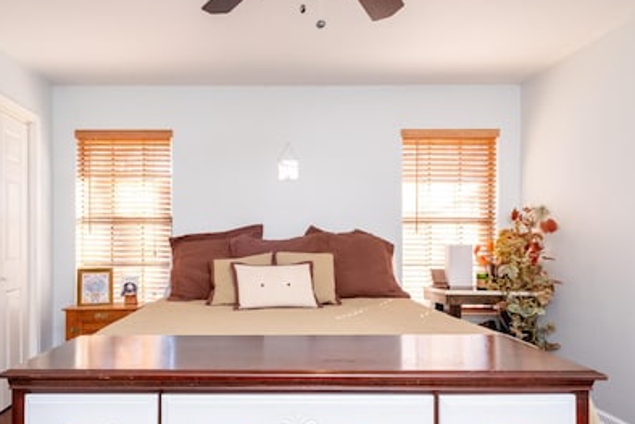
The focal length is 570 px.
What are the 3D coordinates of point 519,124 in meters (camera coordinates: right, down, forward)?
(1.62, -0.70, 4.82)

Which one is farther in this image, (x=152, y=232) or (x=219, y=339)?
(x=152, y=232)

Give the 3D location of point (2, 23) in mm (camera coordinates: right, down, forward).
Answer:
(-1847, -1104, 3220)

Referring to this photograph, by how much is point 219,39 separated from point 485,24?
1599 millimetres

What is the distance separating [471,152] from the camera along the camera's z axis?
4810 mm

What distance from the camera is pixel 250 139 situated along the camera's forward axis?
4.57 metres

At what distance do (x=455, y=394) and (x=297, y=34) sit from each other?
8.83ft

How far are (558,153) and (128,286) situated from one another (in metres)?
3.32

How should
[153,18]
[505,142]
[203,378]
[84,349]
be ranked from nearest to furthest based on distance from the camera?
[203,378] → [84,349] → [153,18] → [505,142]

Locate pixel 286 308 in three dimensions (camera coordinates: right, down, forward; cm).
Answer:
(-18, 55, 318)

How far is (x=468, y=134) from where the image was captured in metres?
4.74

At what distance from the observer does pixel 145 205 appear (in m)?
4.50

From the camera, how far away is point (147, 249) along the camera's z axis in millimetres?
4487

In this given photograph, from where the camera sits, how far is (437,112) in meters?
4.74

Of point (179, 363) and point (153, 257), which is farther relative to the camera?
point (153, 257)

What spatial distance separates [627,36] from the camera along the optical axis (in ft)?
11.6

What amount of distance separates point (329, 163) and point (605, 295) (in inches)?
84.1

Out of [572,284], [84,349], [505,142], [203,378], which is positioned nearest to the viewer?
[203,378]

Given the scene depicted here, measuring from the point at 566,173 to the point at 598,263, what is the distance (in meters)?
0.71

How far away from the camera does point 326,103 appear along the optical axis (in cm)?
464

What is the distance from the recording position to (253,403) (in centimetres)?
131

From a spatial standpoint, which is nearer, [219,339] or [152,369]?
[152,369]

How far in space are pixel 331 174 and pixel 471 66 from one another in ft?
4.23
